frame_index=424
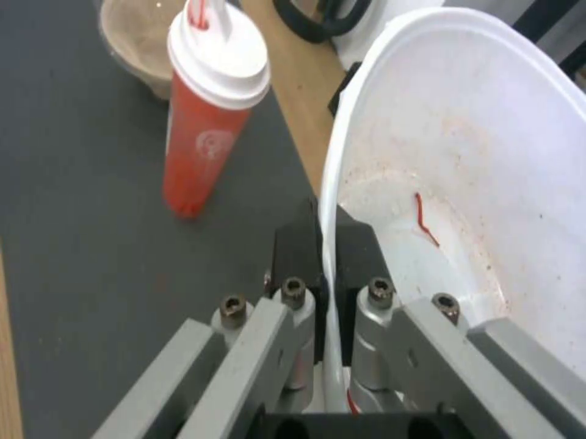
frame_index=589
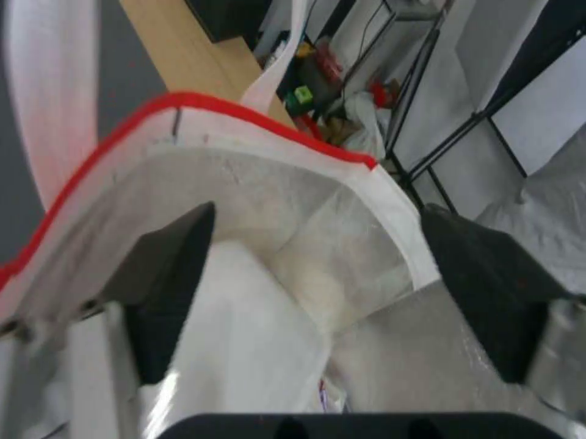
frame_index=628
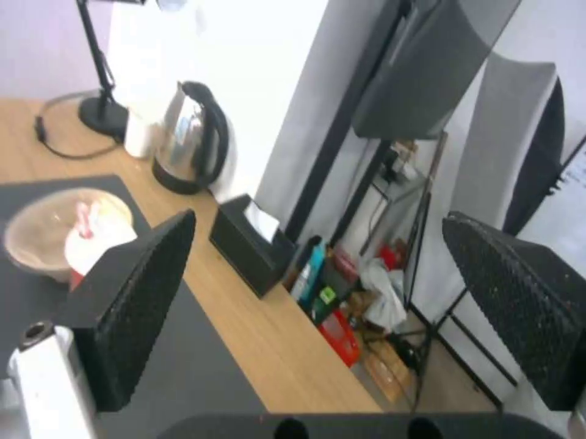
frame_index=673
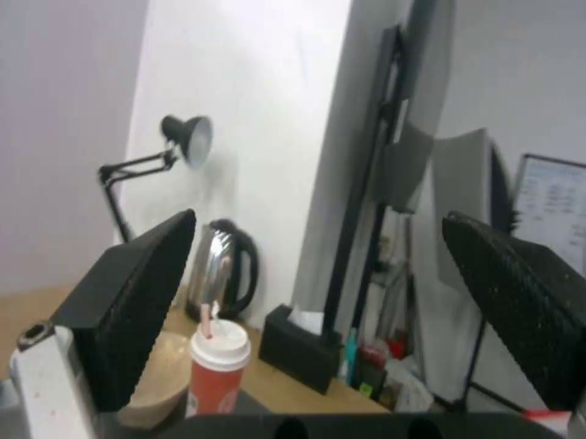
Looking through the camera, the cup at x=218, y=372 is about 40.2 cm away.
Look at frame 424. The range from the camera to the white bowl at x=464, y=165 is 20.1 cm.
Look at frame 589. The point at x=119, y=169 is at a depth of 15.2 cm.
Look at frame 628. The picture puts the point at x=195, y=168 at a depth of 87.5 cm.
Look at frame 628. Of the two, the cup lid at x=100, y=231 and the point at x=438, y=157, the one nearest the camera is the cup lid at x=100, y=231.
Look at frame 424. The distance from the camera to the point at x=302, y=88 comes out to 61.9 cm.
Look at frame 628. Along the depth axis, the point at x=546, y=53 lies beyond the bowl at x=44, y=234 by 146.4 cm.
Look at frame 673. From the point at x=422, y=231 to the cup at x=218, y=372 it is 263.2 cm.
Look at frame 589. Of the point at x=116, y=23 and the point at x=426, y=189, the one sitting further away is the point at x=426, y=189.
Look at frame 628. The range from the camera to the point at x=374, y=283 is 197.4 cm.
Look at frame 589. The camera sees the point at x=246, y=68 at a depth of 66.6 cm.
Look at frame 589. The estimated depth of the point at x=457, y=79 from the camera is 228.0 cm.
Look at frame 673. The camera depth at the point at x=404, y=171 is 84.0 cm.
